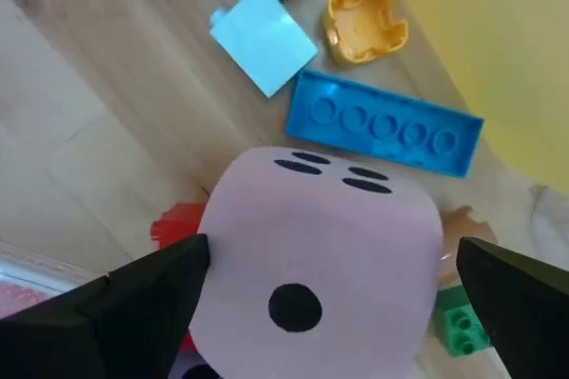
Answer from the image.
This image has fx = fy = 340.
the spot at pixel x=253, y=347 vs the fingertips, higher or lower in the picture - Lower
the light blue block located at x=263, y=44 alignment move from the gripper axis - Left 0.03 m, then up 0.06 m
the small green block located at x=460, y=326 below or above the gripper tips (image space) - Below
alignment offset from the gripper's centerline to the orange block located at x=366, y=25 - Right 0.02 m, then up 0.07 m
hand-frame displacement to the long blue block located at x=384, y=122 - Right 0.03 m, then up 0.03 m, then forward 0.07 m
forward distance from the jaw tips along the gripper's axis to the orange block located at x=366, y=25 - 0.07 m
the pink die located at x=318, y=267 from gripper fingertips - 0.01 m
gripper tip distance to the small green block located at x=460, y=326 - 0.12 m
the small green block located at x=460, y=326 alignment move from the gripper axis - Right 0.08 m, then down 0.08 m
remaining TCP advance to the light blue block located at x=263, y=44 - 0.06 m
